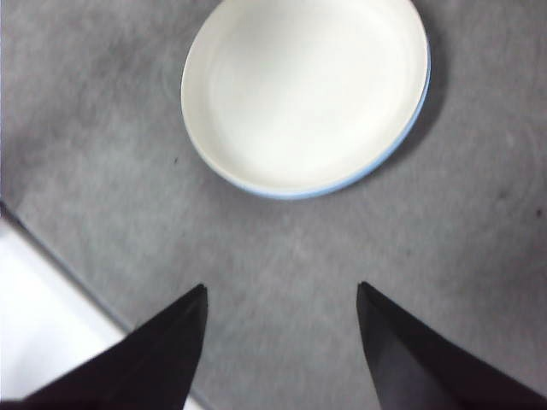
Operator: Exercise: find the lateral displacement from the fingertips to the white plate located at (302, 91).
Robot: Right by 1.9 centimeters
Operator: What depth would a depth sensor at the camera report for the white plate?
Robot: 33.3 centimeters
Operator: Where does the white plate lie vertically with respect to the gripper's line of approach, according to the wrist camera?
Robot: Up by 4.2 centimeters
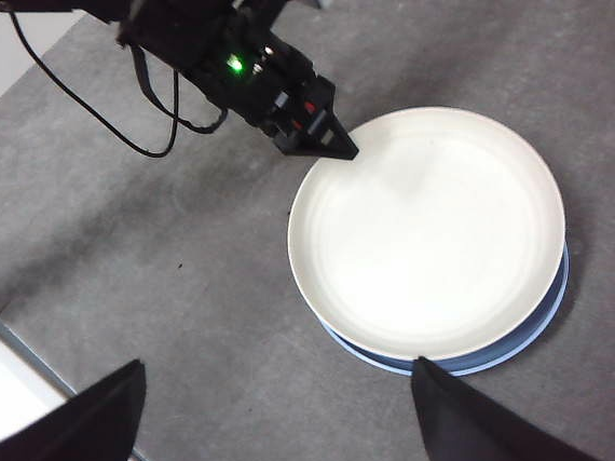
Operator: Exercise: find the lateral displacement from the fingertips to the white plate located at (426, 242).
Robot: Right by 12.0 centimeters
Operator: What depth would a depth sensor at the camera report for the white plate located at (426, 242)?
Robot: 39.5 centimeters
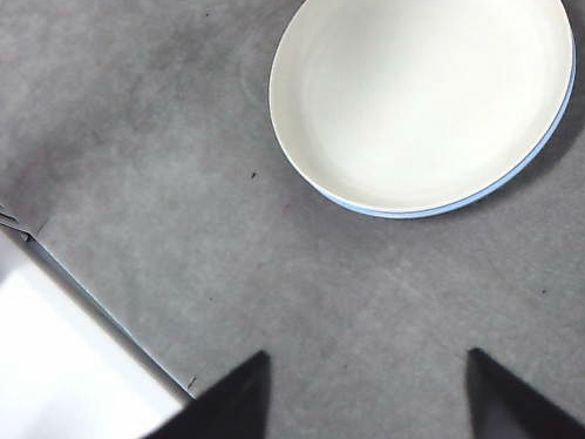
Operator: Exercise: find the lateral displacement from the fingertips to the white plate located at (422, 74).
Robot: Right by 4.0 centimeters
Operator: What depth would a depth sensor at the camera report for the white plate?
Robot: 37.6 centimeters
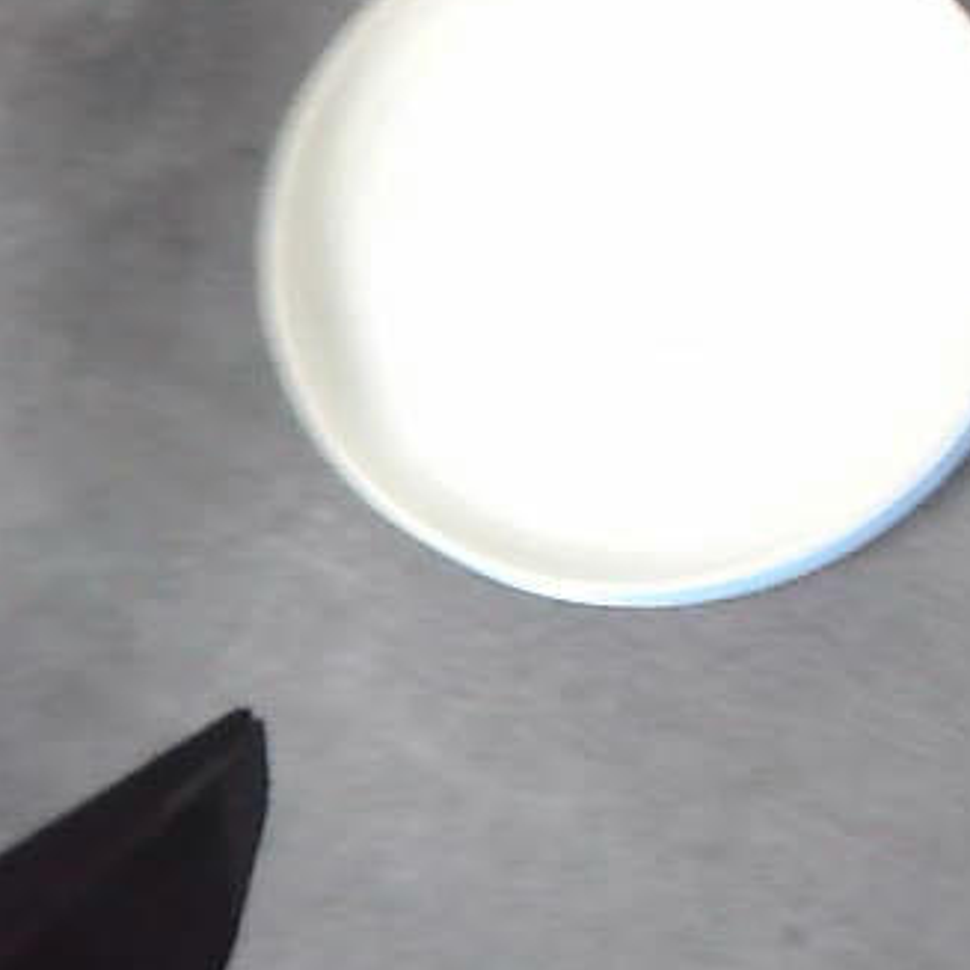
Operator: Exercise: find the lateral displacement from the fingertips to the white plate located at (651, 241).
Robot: Right by 0.5 centimeters
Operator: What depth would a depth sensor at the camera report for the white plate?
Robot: 38.5 centimeters
